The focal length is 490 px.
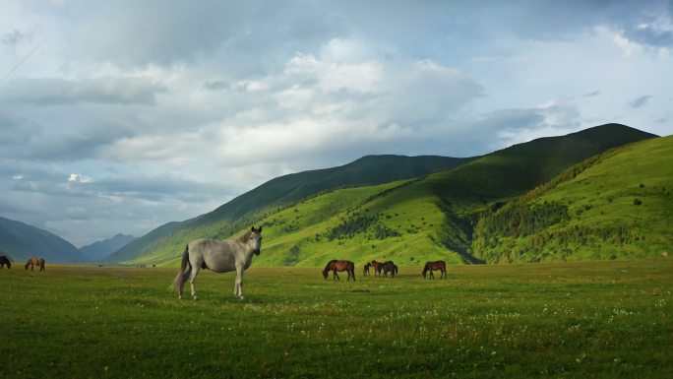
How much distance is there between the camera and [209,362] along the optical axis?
13.9 metres

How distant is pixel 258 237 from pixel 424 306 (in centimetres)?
1106

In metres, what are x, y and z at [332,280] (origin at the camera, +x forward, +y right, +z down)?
(64.88, -0.59, 12.00)

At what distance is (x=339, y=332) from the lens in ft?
60.6

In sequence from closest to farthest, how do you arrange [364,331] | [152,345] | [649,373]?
[649,373] < [152,345] < [364,331]

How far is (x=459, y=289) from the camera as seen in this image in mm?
44125

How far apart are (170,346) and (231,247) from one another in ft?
52.4

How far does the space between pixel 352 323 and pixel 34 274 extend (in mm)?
57648

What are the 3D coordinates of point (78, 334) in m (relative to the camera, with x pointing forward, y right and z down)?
(17.09, -9.02, 5.05)

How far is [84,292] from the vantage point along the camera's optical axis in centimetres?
3538

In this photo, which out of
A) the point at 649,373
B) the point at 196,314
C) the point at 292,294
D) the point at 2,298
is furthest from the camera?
the point at 292,294

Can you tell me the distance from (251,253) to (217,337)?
14335 mm

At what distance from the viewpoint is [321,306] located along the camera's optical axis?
27.9 metres

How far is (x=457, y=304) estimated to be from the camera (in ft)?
95.2

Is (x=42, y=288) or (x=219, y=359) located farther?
(x=42, y=288)

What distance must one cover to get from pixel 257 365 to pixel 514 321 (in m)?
12.3

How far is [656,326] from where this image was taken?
1970 centimetres

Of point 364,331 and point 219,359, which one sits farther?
point 364,331

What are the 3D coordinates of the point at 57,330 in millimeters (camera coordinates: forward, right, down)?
(17844, -10173, 5132)

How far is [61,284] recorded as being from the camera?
45.2m

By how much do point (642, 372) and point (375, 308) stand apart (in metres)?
15.0

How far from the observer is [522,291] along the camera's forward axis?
42.1 meters

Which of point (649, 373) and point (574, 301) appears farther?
point (574, 301)
